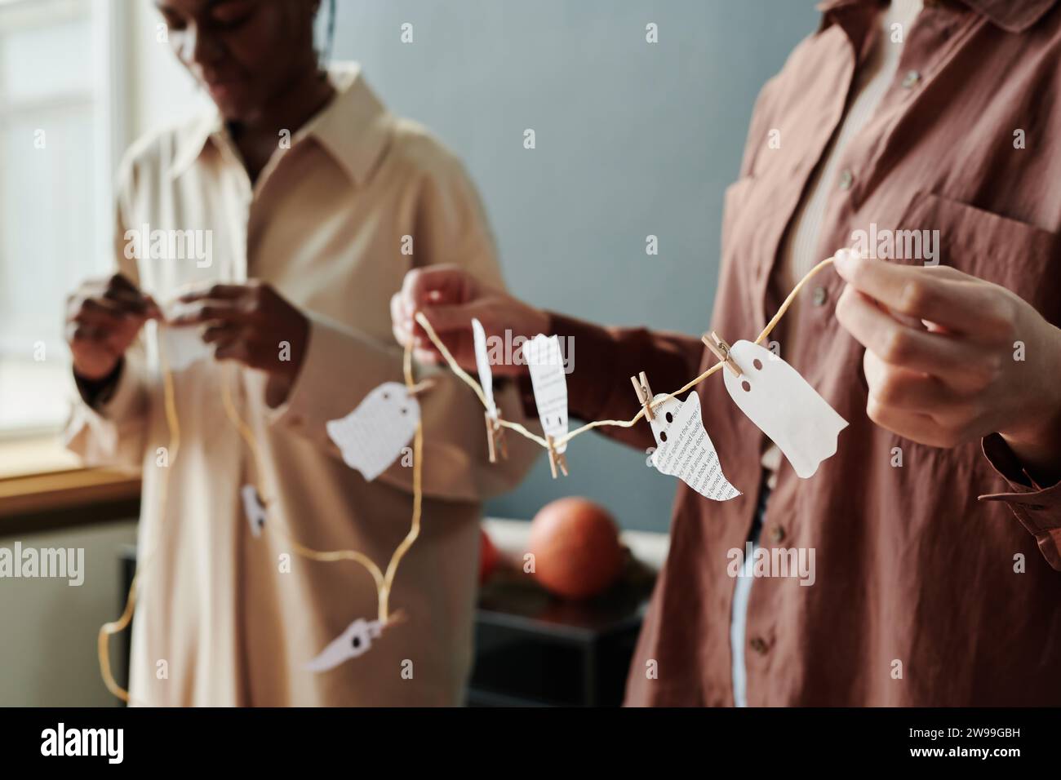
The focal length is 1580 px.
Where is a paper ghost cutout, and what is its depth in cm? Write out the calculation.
Location: (784, 406)
Edges: (732, 346), (827, 458)
Apparent size = √((827 - 732)² + (458 - 346)²) = 147 px
Real size ≈ 10.9 cm
Depth = focal length × real size / apparent size = 1580 × 10.9 / 147 = 117.2 cm
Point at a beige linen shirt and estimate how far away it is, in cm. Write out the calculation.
Location: (306, 479)
Edges: (295, 702), (332, 70)
Apparent size = √((332 - 295)² + (702 - 70)²) = 633 px
Real size ≈ 70.6 cm
Depth = focal length × real size / apparent size = 1580 × 70.6 / 633 = 176.2 cm
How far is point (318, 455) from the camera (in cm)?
173.3
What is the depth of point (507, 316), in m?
1.52
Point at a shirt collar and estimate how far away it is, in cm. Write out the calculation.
Location: (329, 129)
Edges: (179, 145), (392, 118)
Apparent size = √((392 - 179)² + (145 - 118)²) = 215 px
Real size ≈ 24.3 cm
Depth = focal length × real size / apparent size = 1580 × 24.3 / 215 = 178.6 cm
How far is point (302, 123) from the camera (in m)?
1.80
